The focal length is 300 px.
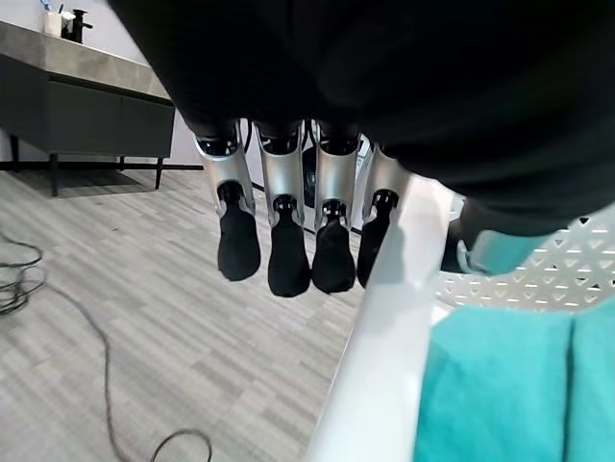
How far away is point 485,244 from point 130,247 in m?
1.553

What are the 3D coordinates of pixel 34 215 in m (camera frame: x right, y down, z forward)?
(-1.267, -0.159, 1.370)

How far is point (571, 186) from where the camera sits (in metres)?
0.062

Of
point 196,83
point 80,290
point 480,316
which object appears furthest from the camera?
point 80,290

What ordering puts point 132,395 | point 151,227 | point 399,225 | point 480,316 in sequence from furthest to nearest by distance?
point 151,227 > point 132,395 > point 480,316 > point 399,225

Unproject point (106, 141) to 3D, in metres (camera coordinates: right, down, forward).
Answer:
(-1.119, -0.596, 1.642)

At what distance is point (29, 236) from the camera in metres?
1.233

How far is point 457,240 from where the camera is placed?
10.7 centimetres

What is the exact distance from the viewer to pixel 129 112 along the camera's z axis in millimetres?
1672

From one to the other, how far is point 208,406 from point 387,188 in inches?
35.97

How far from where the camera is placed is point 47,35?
123.7cm

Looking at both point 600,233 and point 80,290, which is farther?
point 80,290

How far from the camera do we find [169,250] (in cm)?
145.6

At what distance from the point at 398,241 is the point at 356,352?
1.74 inches

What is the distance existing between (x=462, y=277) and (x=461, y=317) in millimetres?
78

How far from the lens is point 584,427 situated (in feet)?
0.383

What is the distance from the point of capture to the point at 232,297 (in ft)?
4.202

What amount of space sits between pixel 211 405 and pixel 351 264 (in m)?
0.891

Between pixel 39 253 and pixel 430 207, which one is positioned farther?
pixel 39 253

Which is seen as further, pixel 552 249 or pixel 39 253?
pixel 39 253

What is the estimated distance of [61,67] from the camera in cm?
132.8

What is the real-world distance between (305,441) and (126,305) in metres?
0.761

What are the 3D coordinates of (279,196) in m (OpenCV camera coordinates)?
(-0.014, -0.023, 0.128)
